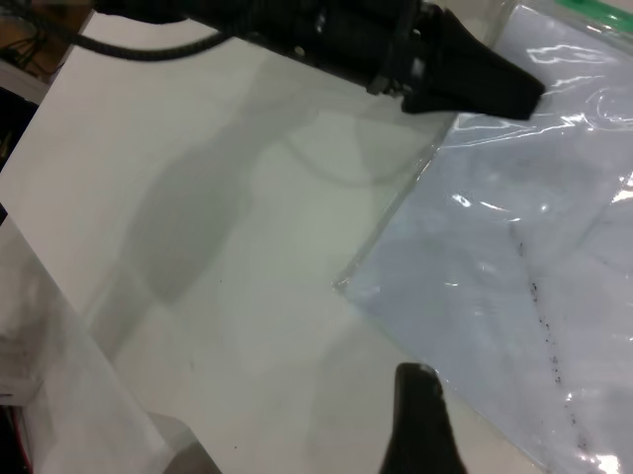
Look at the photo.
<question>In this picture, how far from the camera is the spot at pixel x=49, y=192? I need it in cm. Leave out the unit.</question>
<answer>65.1</answer>
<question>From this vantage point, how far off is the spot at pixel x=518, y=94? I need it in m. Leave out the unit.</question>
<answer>0.331</answer>
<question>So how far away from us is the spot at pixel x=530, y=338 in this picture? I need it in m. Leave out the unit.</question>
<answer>0.336</answer>
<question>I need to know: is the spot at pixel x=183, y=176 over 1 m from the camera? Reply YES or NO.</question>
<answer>NO</answer>
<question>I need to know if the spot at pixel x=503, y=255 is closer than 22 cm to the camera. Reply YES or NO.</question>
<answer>NO</answer>
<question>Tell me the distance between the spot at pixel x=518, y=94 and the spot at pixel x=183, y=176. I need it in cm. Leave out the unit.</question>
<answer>30.6</answer>
